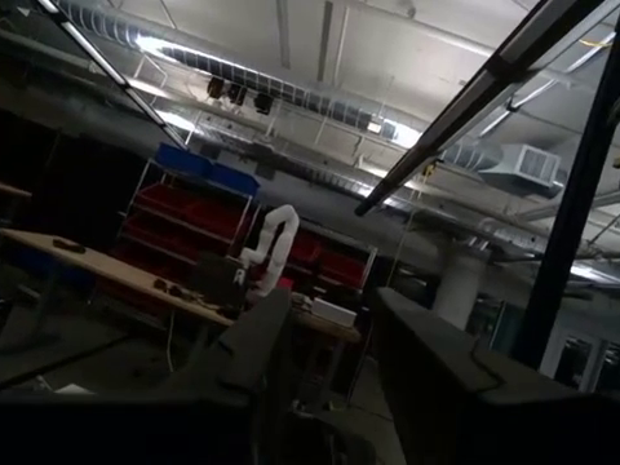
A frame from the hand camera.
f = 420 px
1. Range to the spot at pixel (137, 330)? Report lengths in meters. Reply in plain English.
3.72m or so.
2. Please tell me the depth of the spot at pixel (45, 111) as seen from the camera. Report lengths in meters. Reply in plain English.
The camera is 4.20m from the spot at pixel (45, 111).
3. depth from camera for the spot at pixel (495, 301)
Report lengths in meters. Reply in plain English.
4.79m.
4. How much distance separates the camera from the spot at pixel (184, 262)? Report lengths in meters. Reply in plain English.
The spot at pixel (184, 262) sits about 3.63m away.
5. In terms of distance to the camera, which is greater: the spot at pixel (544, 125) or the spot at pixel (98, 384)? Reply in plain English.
I'd go with the spot at pixel (544, 125).
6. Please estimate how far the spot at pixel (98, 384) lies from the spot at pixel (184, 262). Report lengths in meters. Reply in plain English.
Close to 1.28m.
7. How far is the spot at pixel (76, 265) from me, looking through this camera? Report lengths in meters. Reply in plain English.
Maybe 2.59m.
